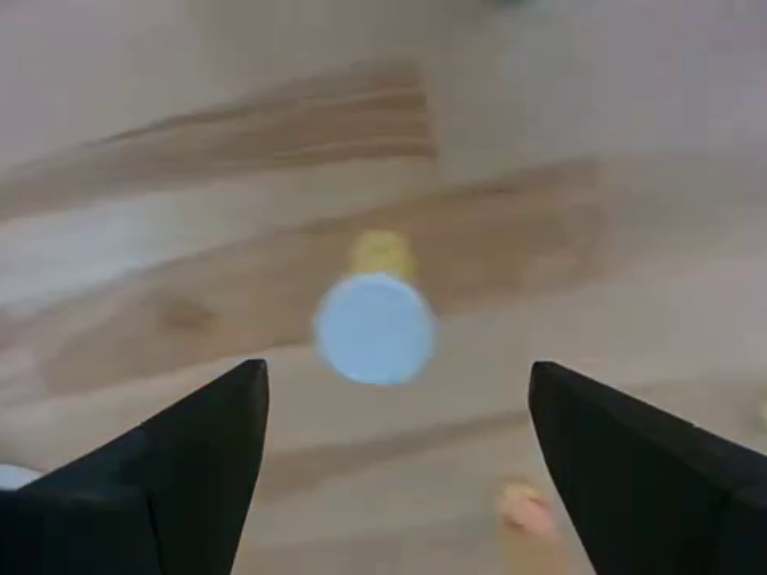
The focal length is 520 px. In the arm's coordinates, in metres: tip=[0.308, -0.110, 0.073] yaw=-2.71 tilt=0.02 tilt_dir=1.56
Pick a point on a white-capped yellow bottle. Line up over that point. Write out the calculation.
White-capped yellow bottle: pixel (376, 320)
Going straight down, the gripper lands at: (399, 361)
Error right in the image ≈ -0.006 m
Error up in the image ≈ 0.009 m
Image right, in the arm's axes = (cos(yaw), sin(yaw)) = (cos(-2.71), sin(-2.71)) = (-0.908, -0.418)
Image up, in the arm's axes = (-sin(yaw), cos(yaw)) = (0.418, -0.908)
Move = error right × image right + error up × image up = -0.006 × (-0.908, -0.418) + 0.009 × (0.418, -0.908) = (0.009, -0.006) m
Target = tip + move = (0.308, -0.110) + (0.009, -0.006) = (0.317, -0.116) m
Distance to move = √(0.009² + (-0.006)²) = 0.011 m
Lined up already (within 0.02 m)? 0.011 < 0.02, so yes
